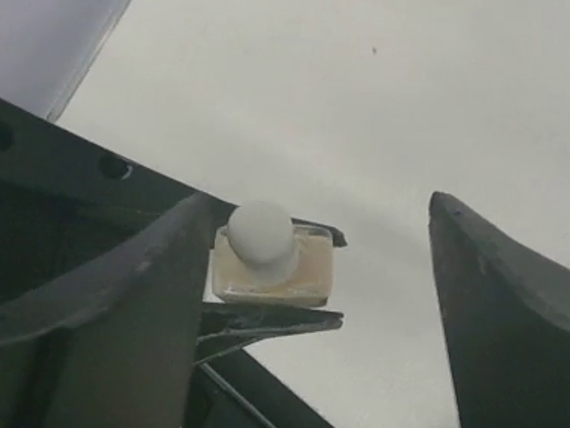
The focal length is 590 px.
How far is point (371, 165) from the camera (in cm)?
48.8
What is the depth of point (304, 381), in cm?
46.0
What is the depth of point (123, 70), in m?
0.628
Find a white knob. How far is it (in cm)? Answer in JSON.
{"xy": [260, 239], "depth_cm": 17.4}
